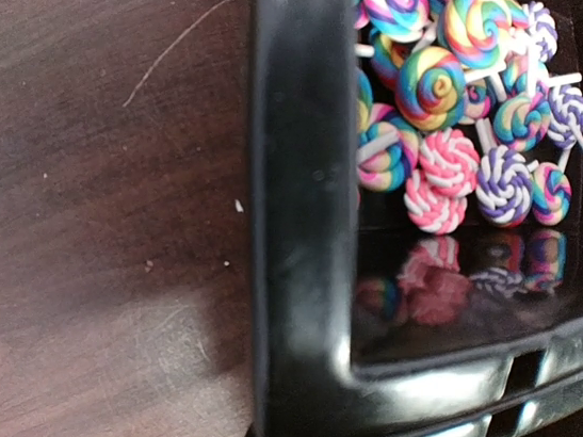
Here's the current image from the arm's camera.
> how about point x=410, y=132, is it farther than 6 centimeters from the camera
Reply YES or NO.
YES.
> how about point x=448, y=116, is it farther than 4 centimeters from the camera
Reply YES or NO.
YES.
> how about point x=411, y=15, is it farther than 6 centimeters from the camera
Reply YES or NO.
YES.
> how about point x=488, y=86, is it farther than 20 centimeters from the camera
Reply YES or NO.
NO.
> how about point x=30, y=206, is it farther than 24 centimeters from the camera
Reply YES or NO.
NO.
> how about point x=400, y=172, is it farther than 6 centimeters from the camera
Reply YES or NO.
YES.
